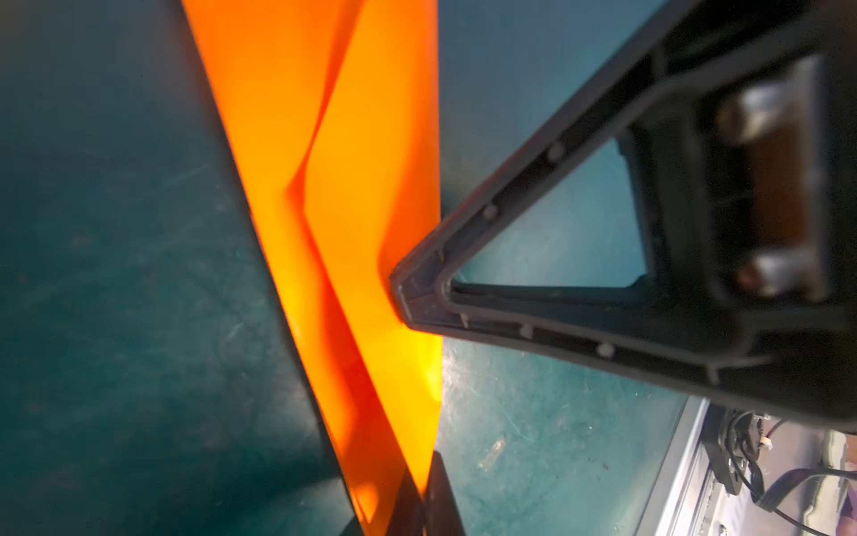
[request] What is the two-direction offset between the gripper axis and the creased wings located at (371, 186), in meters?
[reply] 0.01 metres to the left, 0.07 metres up
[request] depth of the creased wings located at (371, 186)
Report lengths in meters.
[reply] 0.09 metres
